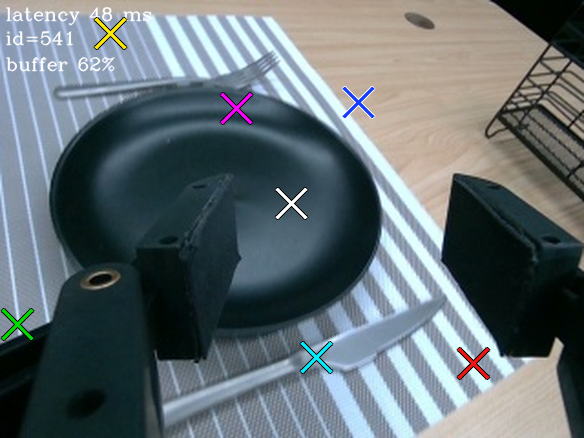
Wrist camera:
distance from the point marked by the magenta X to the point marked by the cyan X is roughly 207 mm
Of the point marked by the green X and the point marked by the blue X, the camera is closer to the point marked by the green X.
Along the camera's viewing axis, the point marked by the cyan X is 230 mm out.
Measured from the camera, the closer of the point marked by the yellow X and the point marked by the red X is the point marked by the red X.
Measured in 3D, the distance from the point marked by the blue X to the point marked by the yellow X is 251 mm.
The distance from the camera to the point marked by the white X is 298 mm.
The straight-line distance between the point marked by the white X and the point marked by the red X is 167 mm.
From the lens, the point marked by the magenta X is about 330 mm away.
